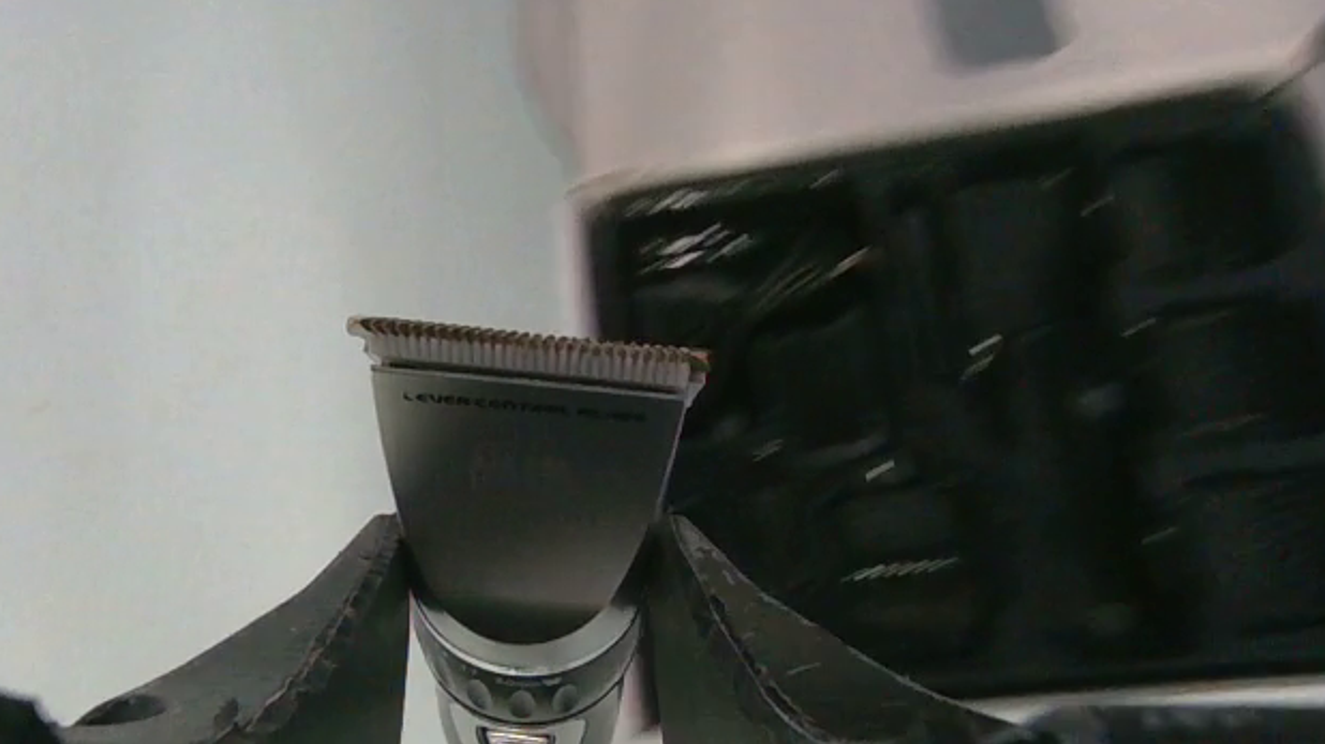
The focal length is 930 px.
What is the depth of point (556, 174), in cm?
43.2
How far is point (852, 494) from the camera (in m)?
0.327
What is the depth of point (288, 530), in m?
0.427
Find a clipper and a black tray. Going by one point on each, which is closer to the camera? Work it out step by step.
Clipper: pixel (526, 417), depth ≈ 11.0 cm
Black tray: pixel (1043, 455), depth ≈ 31.5 cm
Comparison: 11.0 < 31.5
Closer to the camera: clipper
